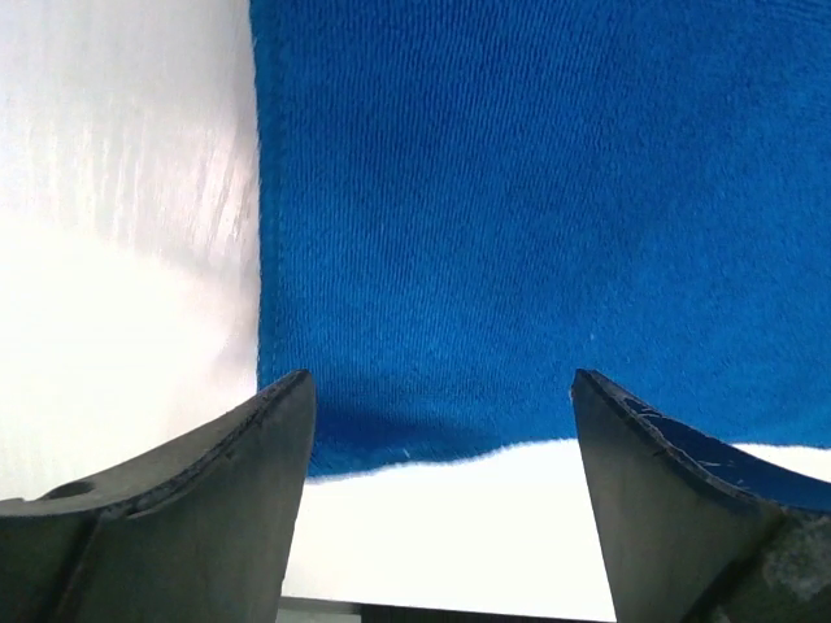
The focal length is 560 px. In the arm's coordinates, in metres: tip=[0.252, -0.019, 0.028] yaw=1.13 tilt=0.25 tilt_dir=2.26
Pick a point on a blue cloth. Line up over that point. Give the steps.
Blue cloth: at (658, 191)
Going straight down, the gripper lands at: (439, 322)
Gap right in the picture: about 0.060 m
Gap up in the picture: about 0.039 m
Picture right, in the arm's axes = (cos(yaw), sin(yaw)) = (cos(1.13), sin(1.13)) = (0.427, 0.904)
Picture up, in the arm's axes = (-sin(yaw), cos(yaw)) = (-0.904, 0.427)
Move = gap right * picture right + gap up * picture up = 0.060 * (0.427, 0.904) + 0.039 * (-0.904, 0.427) = (-0.010, 0.071) m
Goal = tip + move = (0.252, -0.019) + (-0.010, 0.071) = (0.242, 0.052) m
Length of the move = sqrt((-0.010)^2 + 0.071^2) = 0.072 m
Lined up before the move (within 0.02 m)? 0.072 >= 0.02, so no
